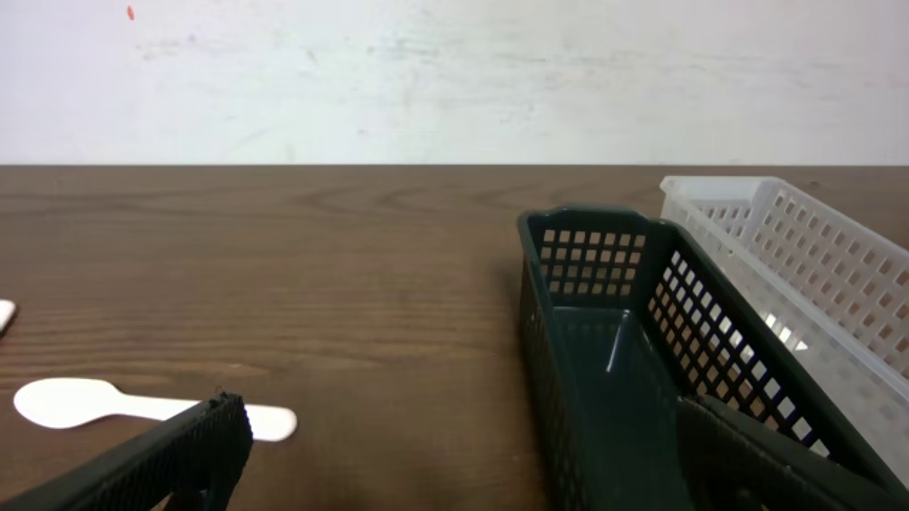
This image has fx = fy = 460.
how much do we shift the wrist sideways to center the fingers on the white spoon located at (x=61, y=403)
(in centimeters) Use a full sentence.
Lining my fingers up with the white spoon located at (x=61, y=403) takes a sideways move of 23.5 centimeters left.

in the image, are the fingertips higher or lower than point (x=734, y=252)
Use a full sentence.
In the image, the fingertips appear lower than point (x=734, y=252).

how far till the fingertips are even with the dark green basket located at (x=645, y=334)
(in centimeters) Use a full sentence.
Measured along the approach axis, the fingertips are short of the dark green basket located at (x=645, y=334) by 23.1 centimeters.

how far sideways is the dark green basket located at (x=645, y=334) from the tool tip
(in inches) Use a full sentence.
The lateral move that lines the hand up with the dark green basket located at (x=645, y=334) is 5.9 inches right.

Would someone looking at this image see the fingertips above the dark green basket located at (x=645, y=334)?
No.

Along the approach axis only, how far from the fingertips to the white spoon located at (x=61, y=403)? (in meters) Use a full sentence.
In the pointing direction, the distance still to close between the jaws and the white spoon located at (x=61, y=403) is 0.134 meters.

